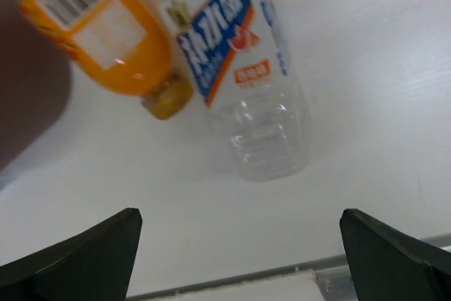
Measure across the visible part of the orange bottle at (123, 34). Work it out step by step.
Actual span ≈ 5.7 cm
Edges: (83, 68), (150, 12)
Apparent span = sqrt((150 - 83)^2 + (68 - 12)^2) = 87 px
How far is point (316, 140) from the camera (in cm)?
29.9
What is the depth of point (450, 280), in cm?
7.1
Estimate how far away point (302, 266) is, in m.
0.389
